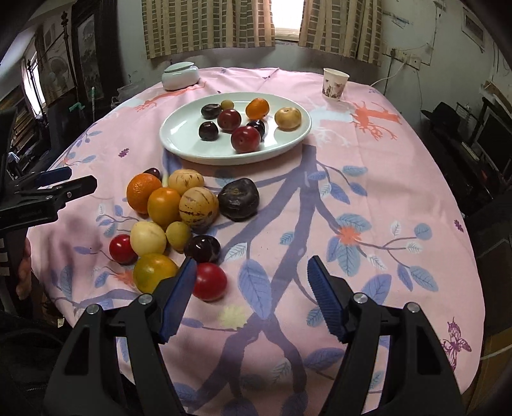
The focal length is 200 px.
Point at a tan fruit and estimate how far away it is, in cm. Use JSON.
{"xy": [198, 204], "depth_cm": 17.6}
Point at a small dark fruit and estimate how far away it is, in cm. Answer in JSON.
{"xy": [239, 198], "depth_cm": 19.8}
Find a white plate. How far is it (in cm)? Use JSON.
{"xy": [180, 138], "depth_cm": 30.6}
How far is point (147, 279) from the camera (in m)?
0.135
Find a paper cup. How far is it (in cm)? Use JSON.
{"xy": [335, 80], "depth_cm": 39.4}
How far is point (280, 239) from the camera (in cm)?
19.2
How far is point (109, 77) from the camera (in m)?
1.030
